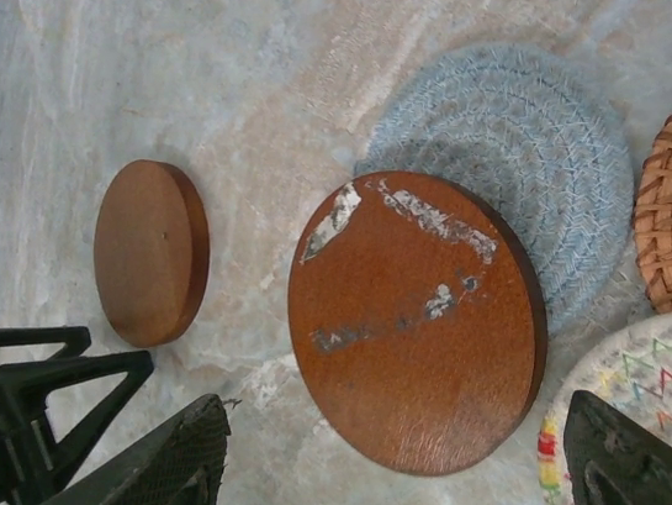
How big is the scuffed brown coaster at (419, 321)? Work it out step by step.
Physical span ≈ 10.6 cm
Edges: (417, 173), (417, 474)
Span in the image = 474 - 173 = 301 px
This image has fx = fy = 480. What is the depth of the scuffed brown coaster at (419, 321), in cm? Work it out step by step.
Depth = focal length * physical span / span in the image = 480 * 10.6 / 301 = 16.9 cm
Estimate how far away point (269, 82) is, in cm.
23.7
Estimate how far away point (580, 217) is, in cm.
14.8
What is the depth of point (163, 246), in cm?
26.6
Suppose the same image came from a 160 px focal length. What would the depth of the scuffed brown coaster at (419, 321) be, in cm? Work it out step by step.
Depth = focal length * physical span / span in the image = 160 * 10.6 / 301 = 5.6 cm
